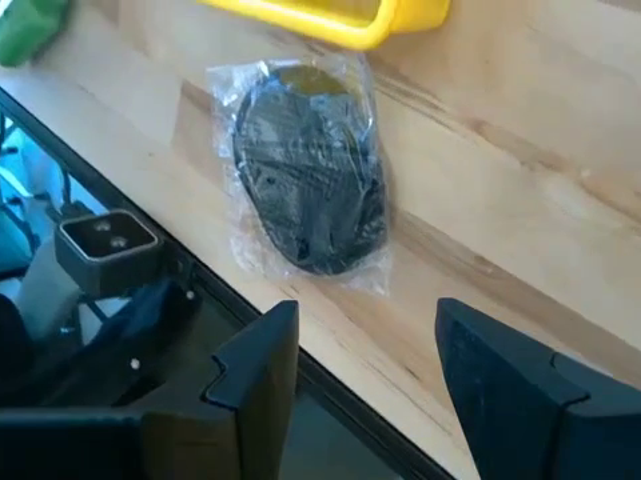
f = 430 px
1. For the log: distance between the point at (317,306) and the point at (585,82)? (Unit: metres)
0.146 meters
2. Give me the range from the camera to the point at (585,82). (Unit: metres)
0.131 meters
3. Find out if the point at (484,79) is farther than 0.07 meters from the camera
yes
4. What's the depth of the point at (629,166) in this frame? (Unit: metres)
0.129 meters
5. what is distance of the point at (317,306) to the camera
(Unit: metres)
0.218 meters
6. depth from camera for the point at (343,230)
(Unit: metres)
0.188 meters
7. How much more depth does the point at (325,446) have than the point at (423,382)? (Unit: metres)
0.046 meters
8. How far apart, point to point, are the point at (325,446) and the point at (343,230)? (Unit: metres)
0.127 meters
